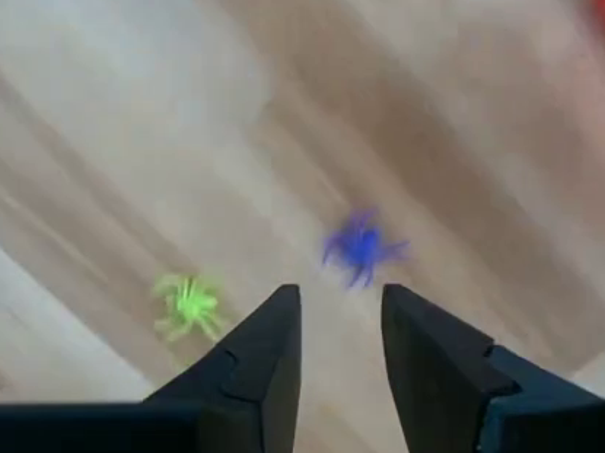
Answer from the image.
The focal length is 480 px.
- Is the arm lined up on the purple spider at pixel column 360, row 246, give or take 0.4 inches? (yes/no)
- no
- How should I move, left or right, to get my gripper in line with the yellow-green spider at pixel column 185, row 306?
- left
- How far forward, along the gripper's axis, is the purple spider at pixel column 360, row 246 from the tips of the jaws?
- 3.2 inches
- Teleop check — nudging the hand 1.6 inches forward, would it still be short of the yellow-green spider at pixel column 185, row 306? (yes/no)
- yes
- Find how much the yellow-green spider at pixel column 185, row 306 is above or below the end effector axis, per the wrist camera.
- 1.8 inches down
